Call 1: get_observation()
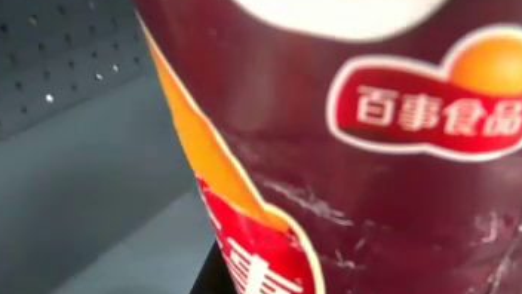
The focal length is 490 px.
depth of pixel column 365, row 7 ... 0.036 m
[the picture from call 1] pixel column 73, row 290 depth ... 0.317 m
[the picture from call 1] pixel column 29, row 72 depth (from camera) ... 0.416 m
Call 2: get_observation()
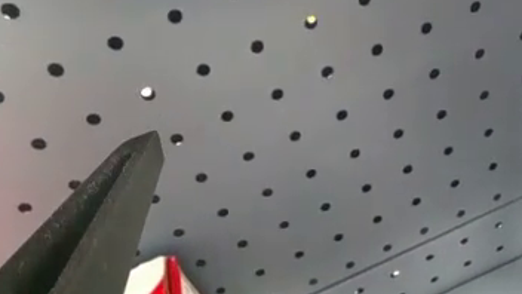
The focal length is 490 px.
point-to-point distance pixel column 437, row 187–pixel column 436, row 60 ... 0.076 m
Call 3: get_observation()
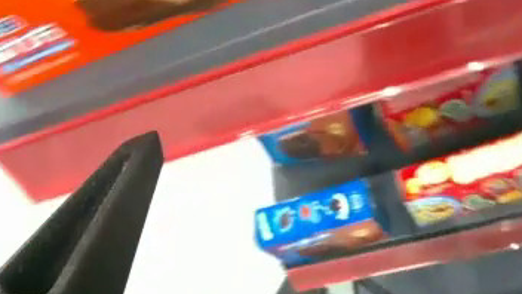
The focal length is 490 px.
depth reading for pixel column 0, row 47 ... 0.248 m
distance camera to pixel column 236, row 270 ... 1.151 m
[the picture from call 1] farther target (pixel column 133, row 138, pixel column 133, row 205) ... pixel column 133, row 138
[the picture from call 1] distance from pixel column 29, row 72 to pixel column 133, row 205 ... 0.141 m
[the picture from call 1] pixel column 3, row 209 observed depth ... 0.362 m
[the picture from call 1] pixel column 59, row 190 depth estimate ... 0.384 m
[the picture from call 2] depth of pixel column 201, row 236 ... 0.245 m
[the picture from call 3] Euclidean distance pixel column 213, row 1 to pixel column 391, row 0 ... 0.079 m
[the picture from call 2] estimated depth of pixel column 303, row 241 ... 0.262 m
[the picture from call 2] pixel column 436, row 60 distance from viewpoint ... 0.230 m
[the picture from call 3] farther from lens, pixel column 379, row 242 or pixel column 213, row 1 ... pixel column 379, row 242
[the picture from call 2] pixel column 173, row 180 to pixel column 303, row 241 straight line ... 0.080 m
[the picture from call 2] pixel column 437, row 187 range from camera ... 0.267 m
